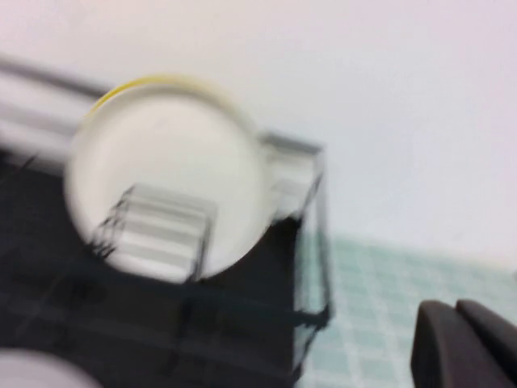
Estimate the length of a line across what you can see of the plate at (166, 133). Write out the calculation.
Actual size ≈ 18.6 cm
Opposite edges: (74, 140), (272, 200)
Size in pixels = √((272 − 74)² + (200 − 140)²) = 207 px
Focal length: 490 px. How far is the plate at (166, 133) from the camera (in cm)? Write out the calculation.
Distance from the camera = focal length × actual size ÷ size in pixels = 490 × 18.6 ÷ 207 = 44.0 cm
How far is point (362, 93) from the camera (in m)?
0.547
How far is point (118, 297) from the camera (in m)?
0.453
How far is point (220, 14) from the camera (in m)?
0.504
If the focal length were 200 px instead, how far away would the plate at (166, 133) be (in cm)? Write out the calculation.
Distance from the camera = focal length × actual size ÷ size in pixels = 200 × 18.6 ÷ 207 = 18.0 cm
